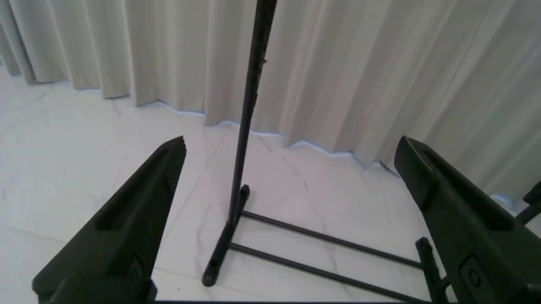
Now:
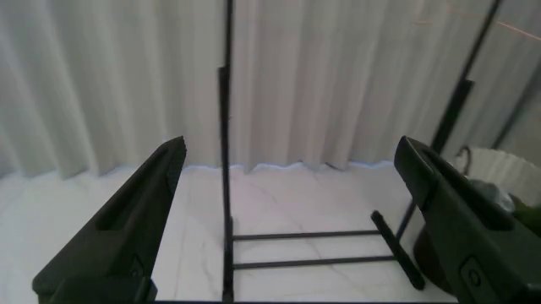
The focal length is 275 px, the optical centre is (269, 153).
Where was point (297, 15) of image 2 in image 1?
out of view
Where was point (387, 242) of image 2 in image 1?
[428, 284]
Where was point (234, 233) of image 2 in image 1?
[245, 208]
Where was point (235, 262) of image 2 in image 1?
[233, 240]
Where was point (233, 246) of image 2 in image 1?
[239, 221]
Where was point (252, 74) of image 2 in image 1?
[321, 31]
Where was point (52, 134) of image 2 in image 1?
[101, 51]
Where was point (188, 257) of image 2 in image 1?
[187, 217]
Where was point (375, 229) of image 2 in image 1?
[418, 261]
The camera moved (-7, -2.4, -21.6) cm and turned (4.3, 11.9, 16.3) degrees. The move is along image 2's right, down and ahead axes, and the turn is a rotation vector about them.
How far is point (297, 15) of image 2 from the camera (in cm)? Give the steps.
Match in image 1: out of view, so can't triangulate
Depth: about 123.5 cm
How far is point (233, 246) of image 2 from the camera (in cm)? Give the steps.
Match in image 1: (239, 221)
Lens distortion: small
Corrected for the turn = (239, 221) rotated by (-4.3, -11.9, -16.3) degrees = (203, 261)
Parallax in x = 203 - 233 = -30 px
Pixels from centre = 203 - 269 = -66 px
Depth = (focal length * move right - pixels from centre * move ahead) / parallax = (275 * (-7) - (-66) * (-21.6)) / (-30) = (-1925 - 1425.6) / (-30) = -3350.6 / (-30) = 111.7 cm
